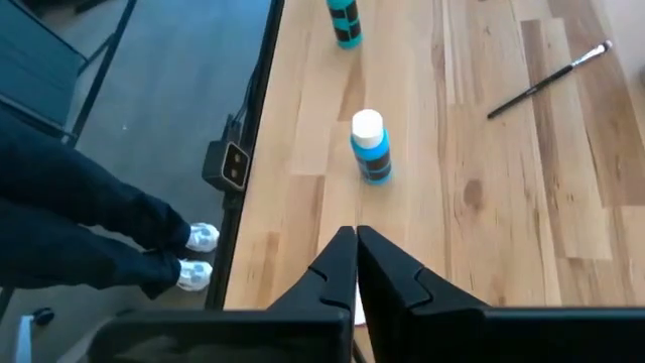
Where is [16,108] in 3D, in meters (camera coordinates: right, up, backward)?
(-1.449, 0.337, -1.494)

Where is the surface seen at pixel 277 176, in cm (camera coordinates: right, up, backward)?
(-6.0, 0.5, -38.3)

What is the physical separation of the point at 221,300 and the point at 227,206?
10.4 centimetres

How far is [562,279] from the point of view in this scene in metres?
0.281

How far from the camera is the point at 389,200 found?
1.124 feet

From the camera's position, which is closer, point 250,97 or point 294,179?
point 294,179

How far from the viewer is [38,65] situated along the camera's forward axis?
1639mm

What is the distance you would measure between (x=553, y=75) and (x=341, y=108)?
0.236 metres

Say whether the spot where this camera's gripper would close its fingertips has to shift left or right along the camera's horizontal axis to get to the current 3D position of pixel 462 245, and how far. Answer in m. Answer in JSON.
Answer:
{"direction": "right", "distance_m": 0.117}

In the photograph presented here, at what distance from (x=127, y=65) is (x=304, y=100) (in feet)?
6.068

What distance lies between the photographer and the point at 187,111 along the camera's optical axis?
1562mm

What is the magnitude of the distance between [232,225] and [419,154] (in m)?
0.225

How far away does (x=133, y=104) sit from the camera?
1666 mm

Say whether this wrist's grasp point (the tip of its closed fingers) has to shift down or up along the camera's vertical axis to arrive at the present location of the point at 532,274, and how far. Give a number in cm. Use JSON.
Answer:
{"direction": "down", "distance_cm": 6.5}

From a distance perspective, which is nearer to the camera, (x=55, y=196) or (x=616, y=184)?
(x=616, y=184)

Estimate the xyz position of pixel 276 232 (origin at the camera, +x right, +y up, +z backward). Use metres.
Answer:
(-0.057, -0.056, -0.358)

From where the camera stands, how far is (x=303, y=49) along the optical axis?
0.447 meters

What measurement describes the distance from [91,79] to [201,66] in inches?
28.16

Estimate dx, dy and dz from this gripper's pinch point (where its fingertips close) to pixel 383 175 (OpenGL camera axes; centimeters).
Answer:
(4.6, 2.4, -22.7)

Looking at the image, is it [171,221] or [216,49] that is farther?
[216,49]

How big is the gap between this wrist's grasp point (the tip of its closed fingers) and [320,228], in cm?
24.2

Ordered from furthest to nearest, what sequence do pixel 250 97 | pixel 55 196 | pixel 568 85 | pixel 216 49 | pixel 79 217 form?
pixel 216 49
pixel 79 217
pixel 55 196
pixel 250 97
pixel 568 85

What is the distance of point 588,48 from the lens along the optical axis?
0.355 m

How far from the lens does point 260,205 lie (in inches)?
14.75

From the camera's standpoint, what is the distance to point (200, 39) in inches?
68.54

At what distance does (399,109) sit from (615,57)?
0.758 ft

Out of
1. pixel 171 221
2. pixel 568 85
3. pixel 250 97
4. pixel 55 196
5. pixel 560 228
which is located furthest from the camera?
pixel 171 221
